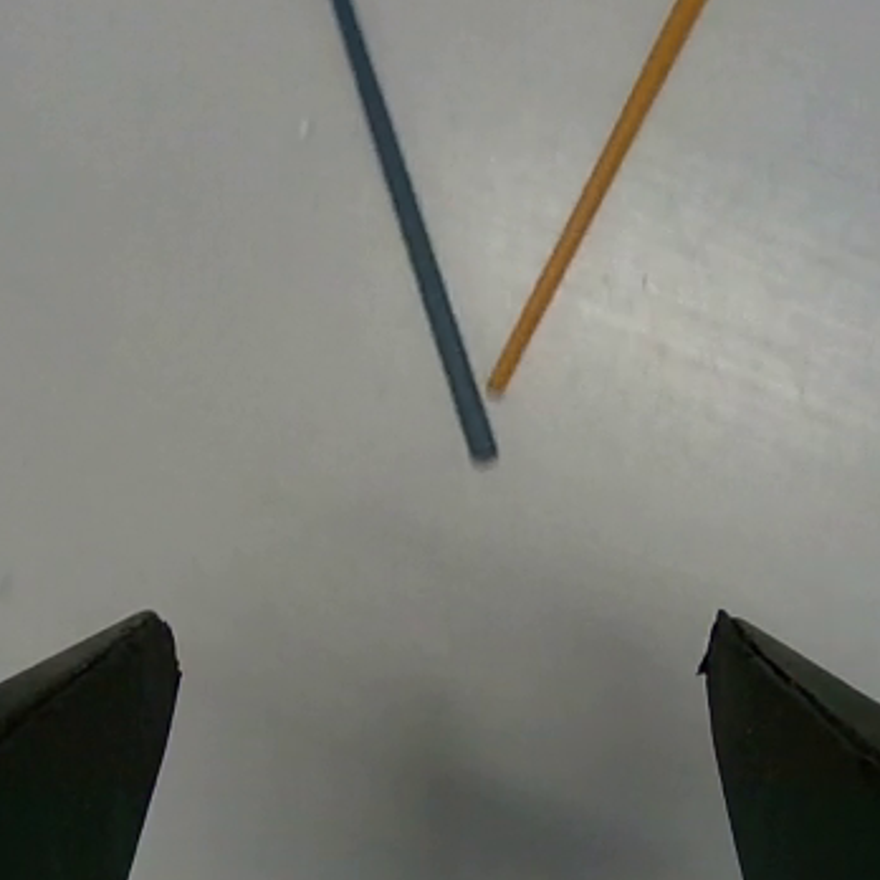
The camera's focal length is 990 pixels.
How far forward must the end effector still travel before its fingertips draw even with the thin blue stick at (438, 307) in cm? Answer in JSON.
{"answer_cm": 12.5}
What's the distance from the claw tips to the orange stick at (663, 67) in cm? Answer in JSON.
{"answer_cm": 17.1}
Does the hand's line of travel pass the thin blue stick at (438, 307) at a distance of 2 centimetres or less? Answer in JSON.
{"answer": false}
